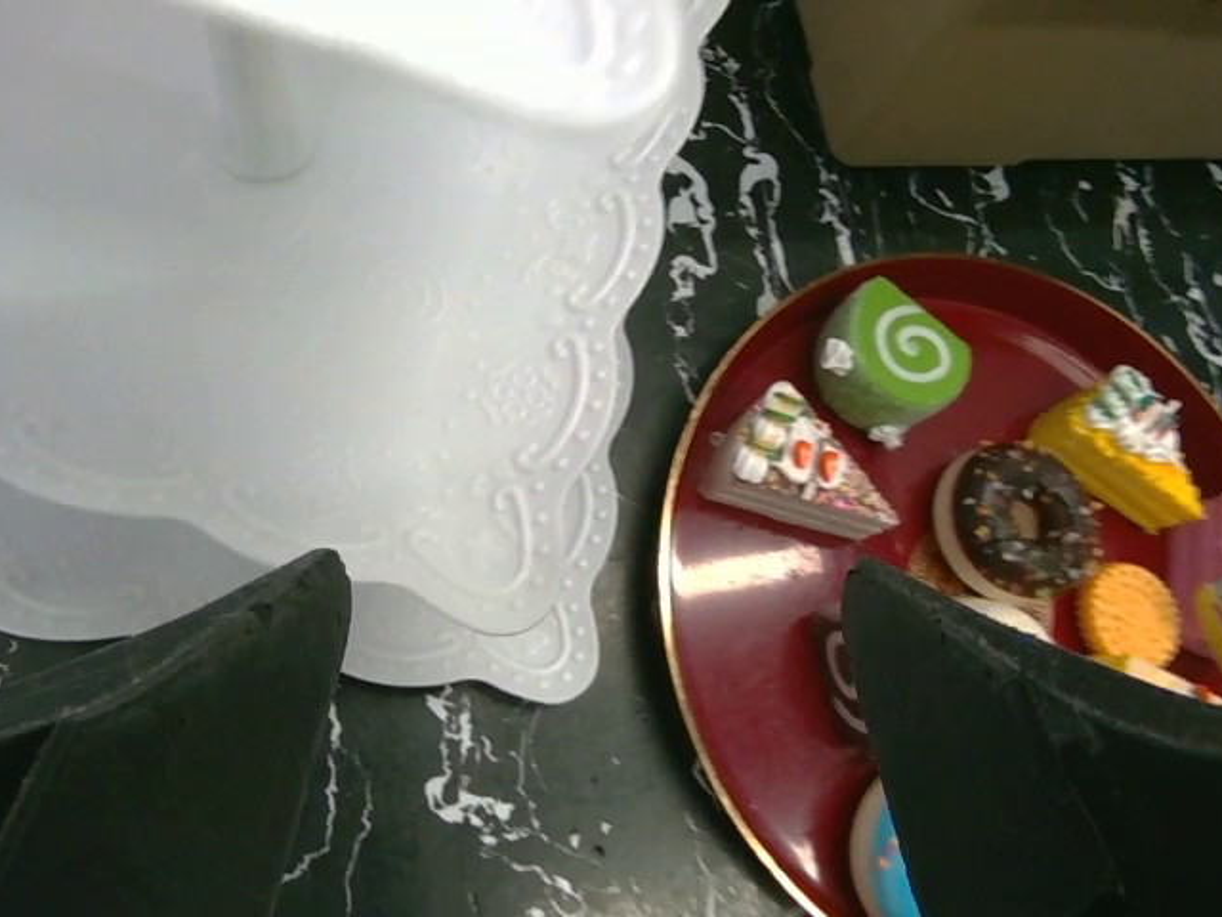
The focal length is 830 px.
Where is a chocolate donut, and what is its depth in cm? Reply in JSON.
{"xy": [1016, 526], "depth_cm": 33.2}
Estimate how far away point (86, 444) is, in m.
0.163
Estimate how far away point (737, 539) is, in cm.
33.5
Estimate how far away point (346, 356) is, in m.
0.184
